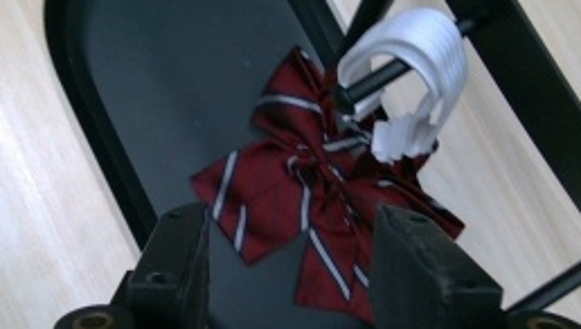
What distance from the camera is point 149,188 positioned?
0.291 meters

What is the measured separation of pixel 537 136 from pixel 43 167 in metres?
0.266

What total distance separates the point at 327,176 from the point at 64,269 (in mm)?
168

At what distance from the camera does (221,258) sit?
28.9 cm

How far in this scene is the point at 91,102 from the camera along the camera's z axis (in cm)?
29.6

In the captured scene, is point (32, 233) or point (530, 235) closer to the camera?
point (32, 233)

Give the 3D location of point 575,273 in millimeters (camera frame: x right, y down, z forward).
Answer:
(69, 27, 125)

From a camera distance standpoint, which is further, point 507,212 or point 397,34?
point 507,212

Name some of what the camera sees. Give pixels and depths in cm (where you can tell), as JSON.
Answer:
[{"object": "white clip", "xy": [413, 75]}, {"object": "black rack", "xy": [543, 79], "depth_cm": 12.0}, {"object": "black oval tray", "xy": [136, 93], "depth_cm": 29.8}]

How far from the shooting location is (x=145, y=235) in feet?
0.946

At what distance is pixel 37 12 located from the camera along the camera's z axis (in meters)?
0.304

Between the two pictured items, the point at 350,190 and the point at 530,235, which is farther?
the point at 530,235

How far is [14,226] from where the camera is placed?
28.4 centimetres

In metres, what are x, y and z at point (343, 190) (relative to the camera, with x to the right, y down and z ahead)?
(0.026, 0.014, 0.254)

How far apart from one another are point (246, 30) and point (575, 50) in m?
0.204

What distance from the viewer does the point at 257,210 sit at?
0.291m

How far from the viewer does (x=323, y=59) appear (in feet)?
1.014

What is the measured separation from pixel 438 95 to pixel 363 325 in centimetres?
20.0
